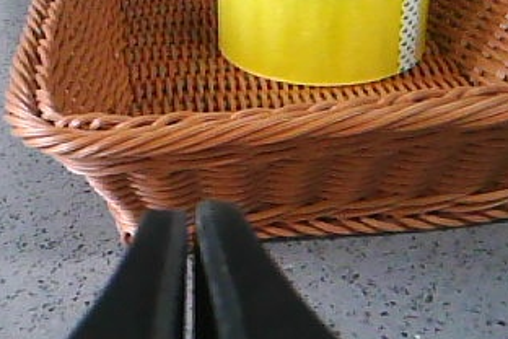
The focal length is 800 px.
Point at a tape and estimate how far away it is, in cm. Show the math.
Location: (319, 4)
Edge pixels: (218, 5), (427, 5)
Apparent size = 427 - 218 = 209 px
True size ≈ 10.7 cm
Distance = focal length × true size / apparent size = 800 × 10.7 / 209 = 41.0 cm
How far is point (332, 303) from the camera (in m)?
0.276
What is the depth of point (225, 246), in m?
0.096
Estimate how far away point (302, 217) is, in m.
0.301
